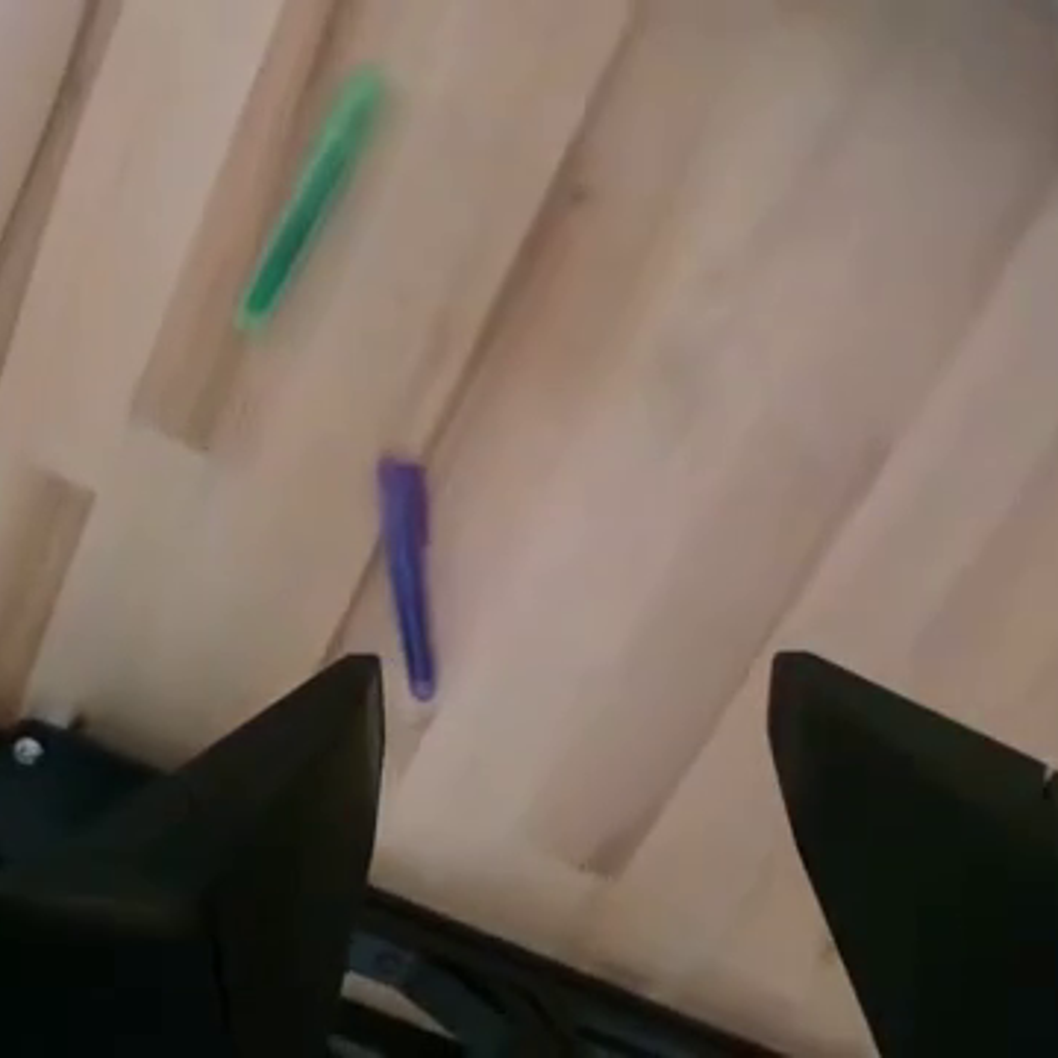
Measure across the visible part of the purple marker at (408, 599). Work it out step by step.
True size ≈ 8.4 cm
Edge pixels: (400, 459), (414, 696)
Size in the image = √((414 − 400)² + (696 − 459)²) = 237 px
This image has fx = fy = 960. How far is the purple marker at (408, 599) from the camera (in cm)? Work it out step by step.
Depth = focal length × true size / size in the image = 960 × 8.4 / 237 = 34.0 cm
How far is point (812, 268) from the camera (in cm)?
29.4
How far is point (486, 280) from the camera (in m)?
0.297
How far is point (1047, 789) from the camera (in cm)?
7.2
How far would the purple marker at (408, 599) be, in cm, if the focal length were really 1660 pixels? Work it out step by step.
Depth = focal length × true size / size in the image = 1660 × 8.4 / 237 = 58.8 cm
